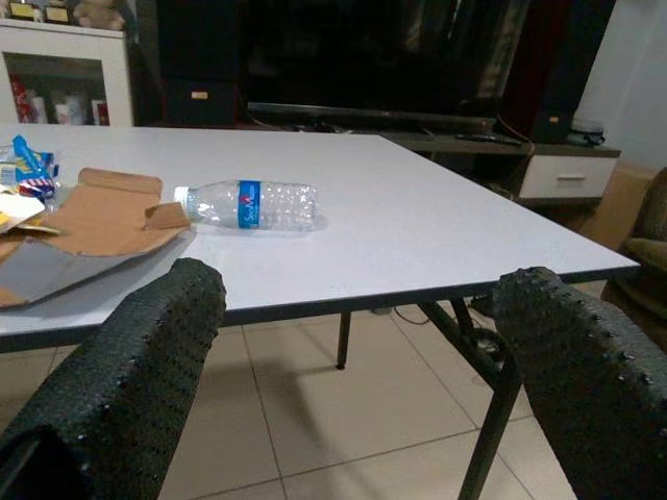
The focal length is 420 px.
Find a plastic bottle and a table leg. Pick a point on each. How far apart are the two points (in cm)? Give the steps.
Plastic bottle: at (230, 203), depth ≈ 45.8 cm
Table leg: at (344, 333), depth ≈ 123.5 cm
Gap across the image ≈ 33.5 cm
Depth gap = 123.5 - 45.8 = 77.7 cm
Total distance = √(gap across the image² + depth gap²) = √(33.5² + 77.7²) = 84.6 cm
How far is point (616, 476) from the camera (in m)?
0.066
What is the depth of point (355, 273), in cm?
40.6
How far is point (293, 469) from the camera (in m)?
0.971
